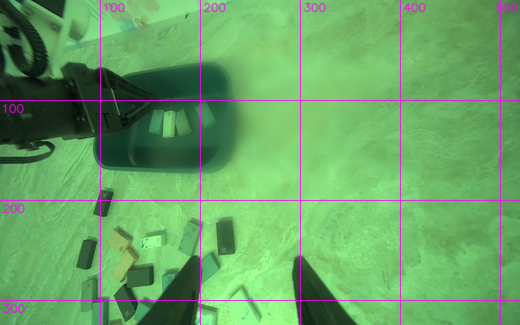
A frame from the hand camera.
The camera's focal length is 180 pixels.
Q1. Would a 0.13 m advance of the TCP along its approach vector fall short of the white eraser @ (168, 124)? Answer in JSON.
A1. {"value": true}

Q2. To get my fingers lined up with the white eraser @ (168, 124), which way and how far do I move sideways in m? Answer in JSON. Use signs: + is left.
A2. {"left_m": 0.15}

